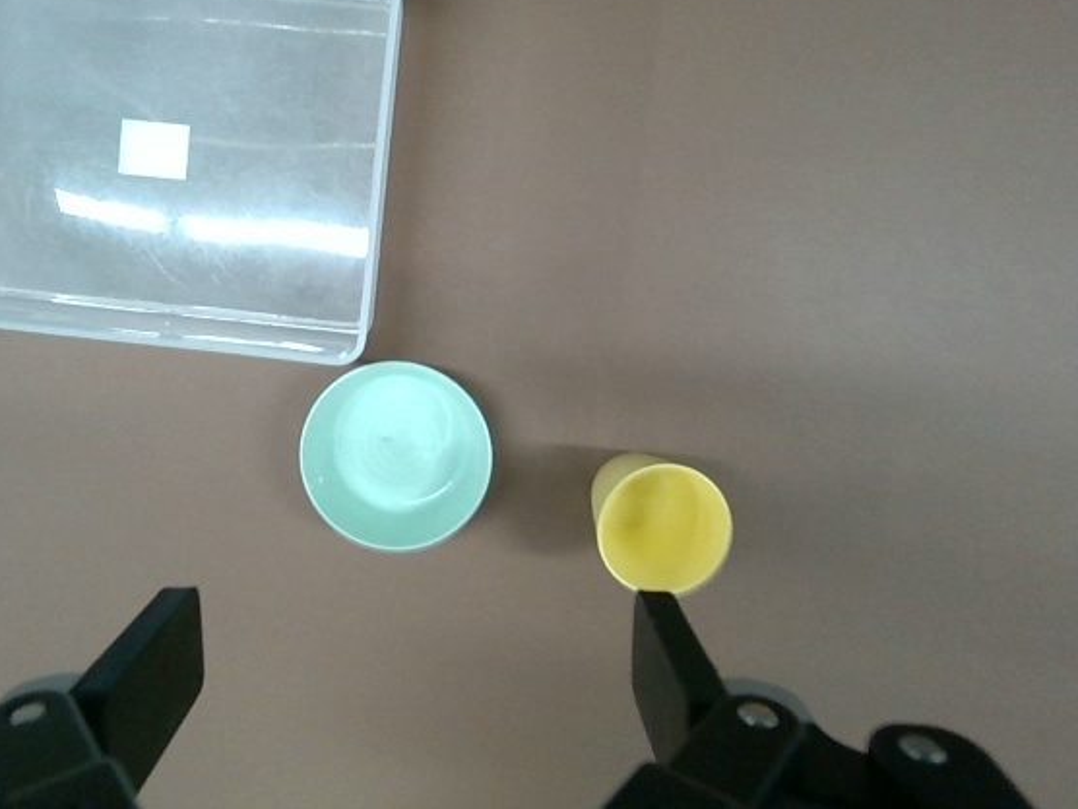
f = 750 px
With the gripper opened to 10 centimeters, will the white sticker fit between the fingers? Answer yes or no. Yes.
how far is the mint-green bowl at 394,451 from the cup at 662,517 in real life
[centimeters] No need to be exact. 18
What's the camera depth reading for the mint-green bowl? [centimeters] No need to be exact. 51
